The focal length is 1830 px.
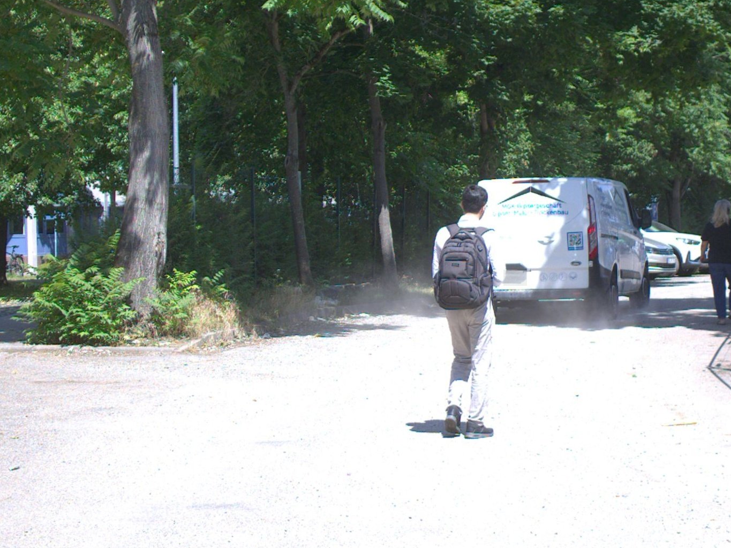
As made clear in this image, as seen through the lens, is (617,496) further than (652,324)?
No

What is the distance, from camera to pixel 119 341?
2081 centimetres

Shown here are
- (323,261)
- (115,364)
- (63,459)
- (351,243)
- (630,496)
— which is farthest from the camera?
(351,243)

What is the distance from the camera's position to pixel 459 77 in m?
34.6

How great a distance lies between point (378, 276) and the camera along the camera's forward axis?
34.3 m

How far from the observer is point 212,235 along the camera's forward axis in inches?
956

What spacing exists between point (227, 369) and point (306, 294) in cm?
690

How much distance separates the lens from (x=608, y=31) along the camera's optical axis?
33.8 meters

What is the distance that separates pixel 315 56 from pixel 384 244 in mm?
6258

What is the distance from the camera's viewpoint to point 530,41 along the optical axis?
105ft

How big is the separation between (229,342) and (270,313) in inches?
103

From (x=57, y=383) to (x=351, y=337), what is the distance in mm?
5957

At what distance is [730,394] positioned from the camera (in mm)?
16137

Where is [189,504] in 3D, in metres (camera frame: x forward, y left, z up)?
(10.19, 0.98, -1.27)

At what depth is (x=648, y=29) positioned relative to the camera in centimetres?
3378

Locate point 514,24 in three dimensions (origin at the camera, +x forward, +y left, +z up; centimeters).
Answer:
(3080, -251, 416)

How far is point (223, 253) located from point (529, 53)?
10067 mm

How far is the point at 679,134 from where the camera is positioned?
172ft

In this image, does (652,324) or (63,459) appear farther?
(652,324)

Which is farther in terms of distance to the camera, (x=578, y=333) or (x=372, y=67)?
(x=372, y=67)

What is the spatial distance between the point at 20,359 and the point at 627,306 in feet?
28.6

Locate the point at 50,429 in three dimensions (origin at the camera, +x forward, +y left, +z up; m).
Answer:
(13.68, 2.35, -1.15)

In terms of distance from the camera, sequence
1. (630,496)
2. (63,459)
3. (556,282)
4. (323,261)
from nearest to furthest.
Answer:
(630,496) < (63,459) < (556,282) < (323,261)
